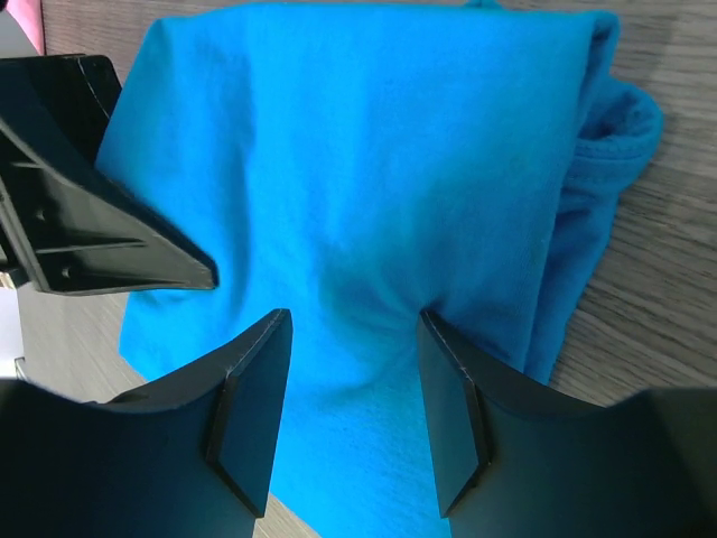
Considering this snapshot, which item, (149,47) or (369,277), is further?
(149,47)

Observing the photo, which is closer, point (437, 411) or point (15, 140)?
point (437, 411)

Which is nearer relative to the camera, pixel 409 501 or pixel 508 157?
pixel 508 157

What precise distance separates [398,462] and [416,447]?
1.2 centimetres

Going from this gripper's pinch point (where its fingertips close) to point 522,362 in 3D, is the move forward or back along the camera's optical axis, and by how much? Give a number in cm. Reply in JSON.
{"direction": "back", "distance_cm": 2.2}

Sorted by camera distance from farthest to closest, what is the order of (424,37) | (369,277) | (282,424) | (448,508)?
(282,424)
(369,277)
(424,37)
(448,508)

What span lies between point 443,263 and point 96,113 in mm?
183

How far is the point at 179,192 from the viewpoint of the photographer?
0.193 m

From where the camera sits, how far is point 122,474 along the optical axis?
52mm

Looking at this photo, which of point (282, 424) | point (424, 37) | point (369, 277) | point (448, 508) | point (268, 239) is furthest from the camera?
point (282, 424)

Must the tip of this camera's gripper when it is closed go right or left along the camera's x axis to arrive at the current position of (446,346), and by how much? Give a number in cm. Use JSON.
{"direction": "right", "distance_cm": 2.4}

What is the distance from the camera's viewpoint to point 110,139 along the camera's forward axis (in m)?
0.200

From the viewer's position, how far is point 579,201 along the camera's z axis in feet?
0.376

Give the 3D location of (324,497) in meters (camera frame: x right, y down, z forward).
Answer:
(-0.016, 0.104, 0.198)

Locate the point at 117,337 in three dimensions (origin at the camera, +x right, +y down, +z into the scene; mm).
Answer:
(-216, 62, 386)

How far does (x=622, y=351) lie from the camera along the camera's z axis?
118 millimetres

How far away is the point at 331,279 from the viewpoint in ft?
0.549

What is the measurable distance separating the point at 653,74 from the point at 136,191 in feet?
0.645

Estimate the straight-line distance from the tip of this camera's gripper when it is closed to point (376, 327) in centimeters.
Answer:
1.7

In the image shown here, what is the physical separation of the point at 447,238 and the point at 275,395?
2.70 inches

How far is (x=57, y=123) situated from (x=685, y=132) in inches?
9.34

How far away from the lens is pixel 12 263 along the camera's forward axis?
0.199 m

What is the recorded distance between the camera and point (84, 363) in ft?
1.555

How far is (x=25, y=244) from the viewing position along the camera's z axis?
7.51 inches

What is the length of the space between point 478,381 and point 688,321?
0.062 meters

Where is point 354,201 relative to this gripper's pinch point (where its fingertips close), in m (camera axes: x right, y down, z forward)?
(0.001, -0.041, 0.004)

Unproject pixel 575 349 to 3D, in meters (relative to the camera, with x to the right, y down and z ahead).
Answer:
(0.062, 0.023, 0.127)
